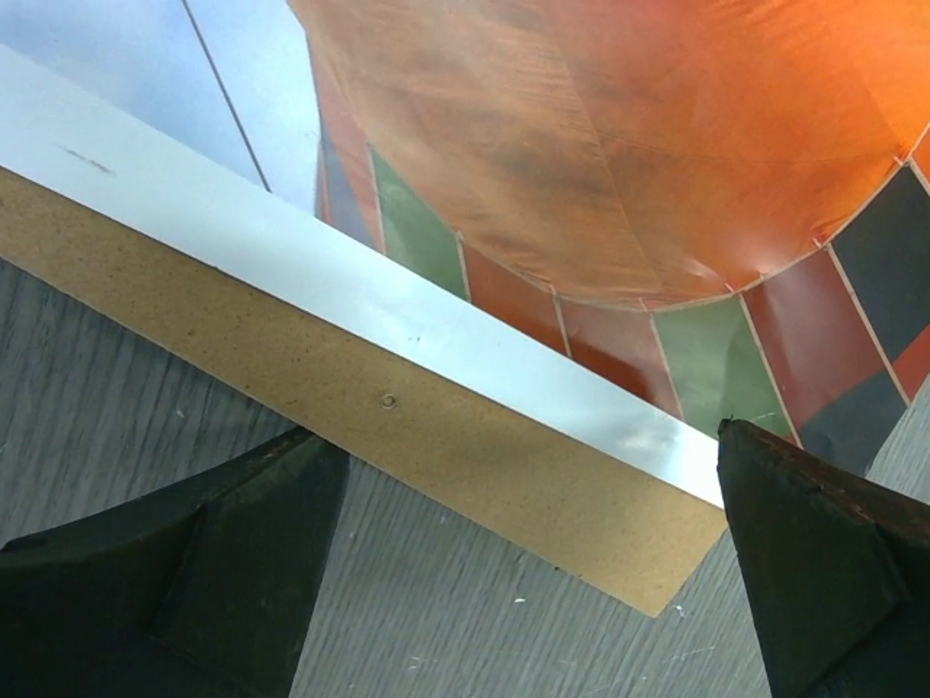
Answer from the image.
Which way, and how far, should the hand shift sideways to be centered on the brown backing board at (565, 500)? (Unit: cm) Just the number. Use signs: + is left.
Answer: -0.9
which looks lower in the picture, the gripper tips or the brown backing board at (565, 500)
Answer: the brown backing board at (565, 500)
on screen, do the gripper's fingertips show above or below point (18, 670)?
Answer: above
